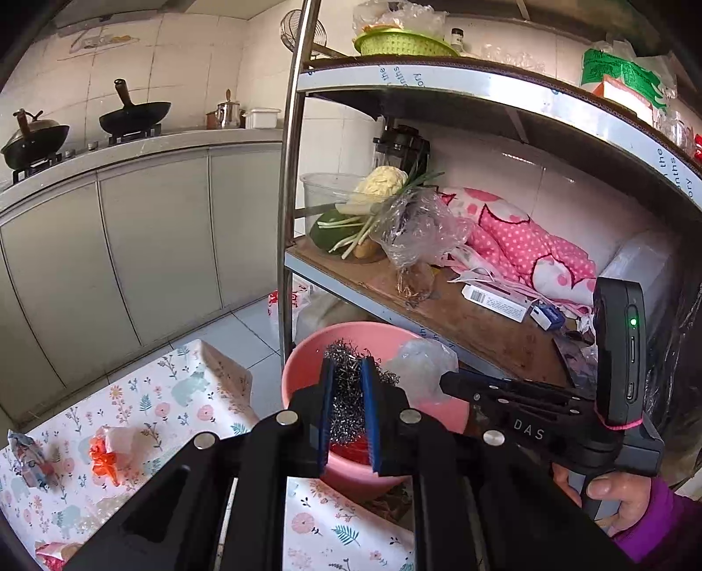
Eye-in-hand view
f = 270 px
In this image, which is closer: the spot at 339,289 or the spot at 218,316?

the spot at 339,289

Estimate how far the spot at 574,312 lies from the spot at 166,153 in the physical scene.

118.7 cm

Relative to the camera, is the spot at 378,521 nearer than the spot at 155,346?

yes

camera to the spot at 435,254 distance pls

45.5 cm

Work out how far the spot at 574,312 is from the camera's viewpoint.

45.5 cm

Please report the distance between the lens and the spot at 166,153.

60.2 cm

